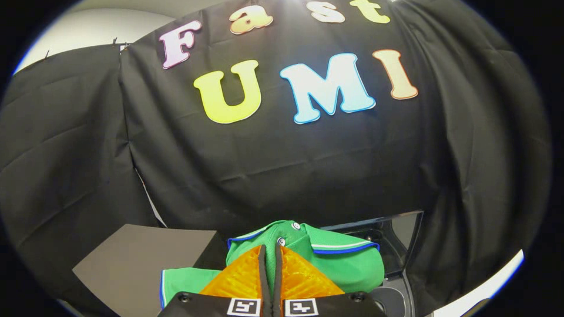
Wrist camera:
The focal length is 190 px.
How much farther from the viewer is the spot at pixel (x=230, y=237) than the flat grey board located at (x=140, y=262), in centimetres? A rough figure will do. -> 75 cm
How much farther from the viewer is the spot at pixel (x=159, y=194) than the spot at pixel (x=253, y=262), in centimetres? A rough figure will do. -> 79 cm
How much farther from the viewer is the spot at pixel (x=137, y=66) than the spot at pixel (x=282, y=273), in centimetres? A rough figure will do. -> 69 cm
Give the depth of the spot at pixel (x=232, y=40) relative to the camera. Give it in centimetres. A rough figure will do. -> 79 cm
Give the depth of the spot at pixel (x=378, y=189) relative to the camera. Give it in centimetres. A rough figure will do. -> 83 cm
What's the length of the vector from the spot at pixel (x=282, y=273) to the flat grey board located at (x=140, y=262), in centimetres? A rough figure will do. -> 37 cm
